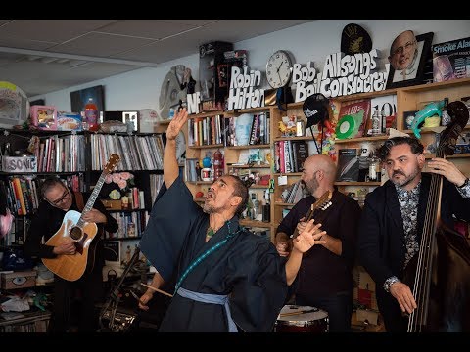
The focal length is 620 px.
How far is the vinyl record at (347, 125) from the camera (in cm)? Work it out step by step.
Opposite edges: (347, 114), (347, 139)
True size ≈ 21.3 cm
Size in pixels = 139 - 114 = 25 px
Depth = focal length · true size / size in pixels = 620 · 21.3 / 25 = 528.2 cm
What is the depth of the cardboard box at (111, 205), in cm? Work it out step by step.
Opposite edges: (102, 204), (122, 204)
True size ≈ 20.5 cm
Size in pixels = 122 - 102 = 20 px
Depth = focal length · true size / size in pixels = 620 · 20.5 / 20 = 635.5 cm
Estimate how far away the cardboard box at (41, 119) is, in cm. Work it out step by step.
Opposite edges: (30, 117), (56, 117)
True size ≈ 26.5 cm
Size in pixels = 56 - 30 = 26 px
Depth = focal length · true size / size in pixels = 620 · 26.5 / 26 = 631.9 cm
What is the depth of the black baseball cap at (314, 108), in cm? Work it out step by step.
Opposite edges: (316, 93), (316, 125)
True size ≈ 28.3 cm
Size in pixels = 125 - 93 = 32 px
Depth = focal length · true size / size in pixels = 620 · 28.3 / 32 = 548.3 cm
